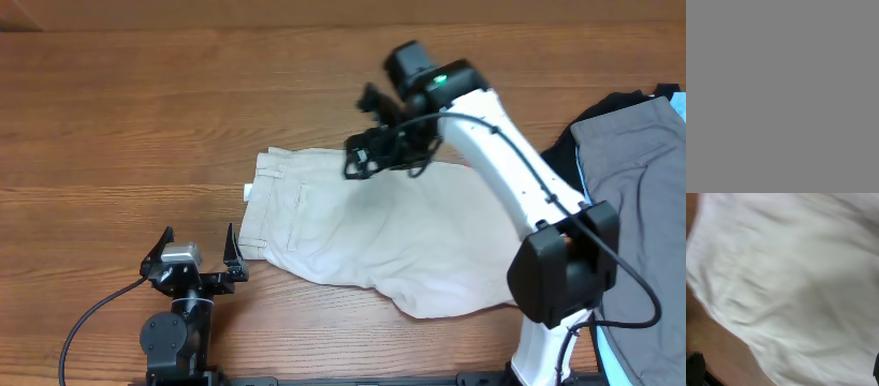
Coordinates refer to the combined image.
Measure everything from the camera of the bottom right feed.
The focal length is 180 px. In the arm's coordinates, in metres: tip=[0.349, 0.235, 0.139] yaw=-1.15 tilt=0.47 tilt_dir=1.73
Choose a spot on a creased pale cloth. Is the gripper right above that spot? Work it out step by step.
Creased pale cloth: at (825, 284)
Spot straight below the gripper: (841, 292)
Offset right in the image ~ -0.019 m
Offset up in the image ~ 0.009 m
Image right, in the arm's axes = (cos(yaw), sin(yaw)) = (cos(-1.15), sin(-1.15)) = (0.408, -0.913)
Image up, in the arm's axes = (-sin(yaw), cos(yaw)) = (0.913, 0.408)
Move = offset right * image right + offset up * image up = -0.019 * (0.408, -0.913) + 0.009 * (0.913, 0.408) = (0.000, 0.021) m
Goal = tip + move = (0.349, 0.235) + (0.000, 0.021) = (0.349, 0.256) m
Length of the move = sqrt(0.000**2 + 0.021**2) = 0.021 m
Lined up (within 0.02 m)? 0.021 >= 0.02, so no
